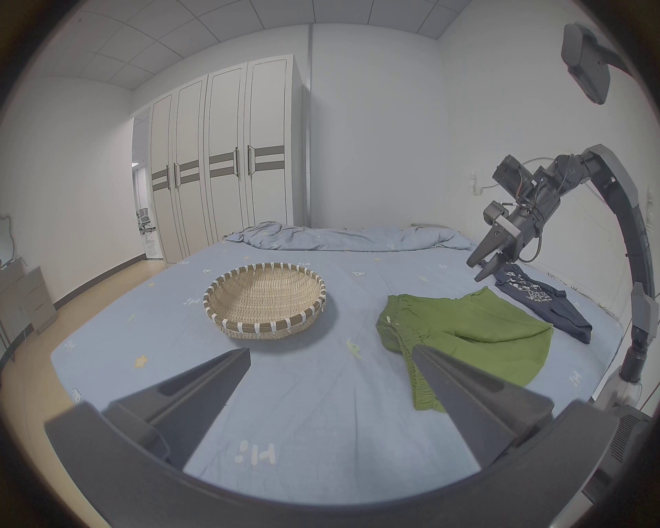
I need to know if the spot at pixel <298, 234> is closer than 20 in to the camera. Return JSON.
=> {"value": false}
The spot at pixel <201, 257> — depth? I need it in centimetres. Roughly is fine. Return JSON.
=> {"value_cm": 81}
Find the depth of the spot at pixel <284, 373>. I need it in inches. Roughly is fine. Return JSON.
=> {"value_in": 10}
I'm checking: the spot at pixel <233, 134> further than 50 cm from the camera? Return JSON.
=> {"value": true}
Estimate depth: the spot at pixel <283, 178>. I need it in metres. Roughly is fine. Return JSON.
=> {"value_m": 1.28}
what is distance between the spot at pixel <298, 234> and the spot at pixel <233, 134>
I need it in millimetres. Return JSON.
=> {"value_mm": 1056}
